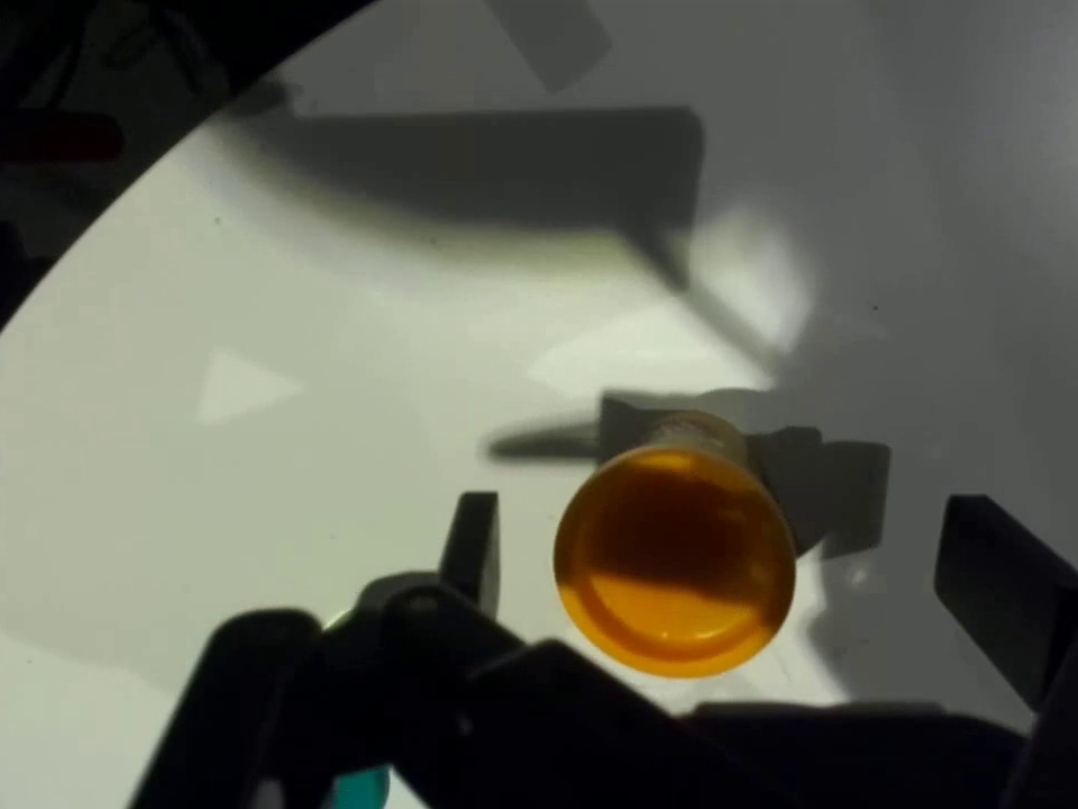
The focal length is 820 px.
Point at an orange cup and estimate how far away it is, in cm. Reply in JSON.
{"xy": [676, 537], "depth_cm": 17.5}
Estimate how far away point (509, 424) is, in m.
0.23
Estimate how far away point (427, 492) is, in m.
0.24
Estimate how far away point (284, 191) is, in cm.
22.6
